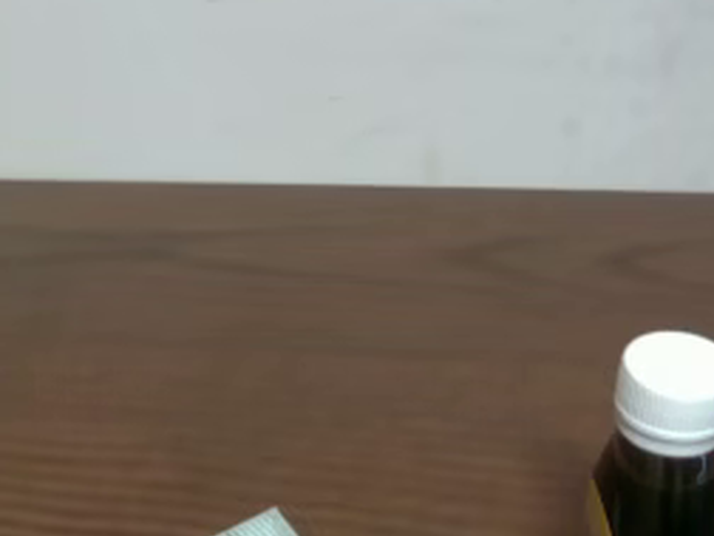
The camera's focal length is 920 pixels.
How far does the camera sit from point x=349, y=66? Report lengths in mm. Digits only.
583
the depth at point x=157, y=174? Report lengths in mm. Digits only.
642
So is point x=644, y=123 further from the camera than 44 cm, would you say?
yes
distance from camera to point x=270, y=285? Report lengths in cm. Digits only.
50.7
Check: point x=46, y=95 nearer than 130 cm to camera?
yes
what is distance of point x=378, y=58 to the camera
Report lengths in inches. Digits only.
22.8
